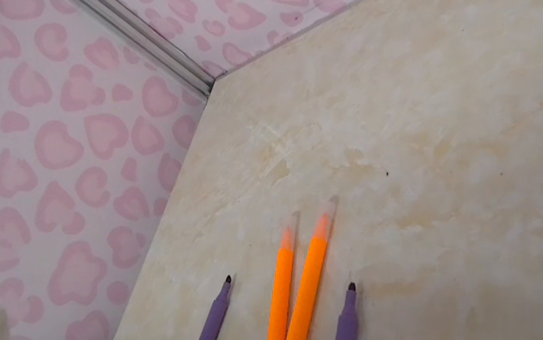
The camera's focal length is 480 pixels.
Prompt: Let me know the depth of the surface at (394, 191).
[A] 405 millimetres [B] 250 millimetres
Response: A

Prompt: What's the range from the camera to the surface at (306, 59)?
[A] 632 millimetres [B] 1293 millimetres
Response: A

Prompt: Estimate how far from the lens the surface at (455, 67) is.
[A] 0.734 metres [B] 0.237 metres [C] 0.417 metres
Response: C

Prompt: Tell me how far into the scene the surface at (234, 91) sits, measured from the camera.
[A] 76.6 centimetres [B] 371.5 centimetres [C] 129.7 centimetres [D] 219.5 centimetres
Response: A

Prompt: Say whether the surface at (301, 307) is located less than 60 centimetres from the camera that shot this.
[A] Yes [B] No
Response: A

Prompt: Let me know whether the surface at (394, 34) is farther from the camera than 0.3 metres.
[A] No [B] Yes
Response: B

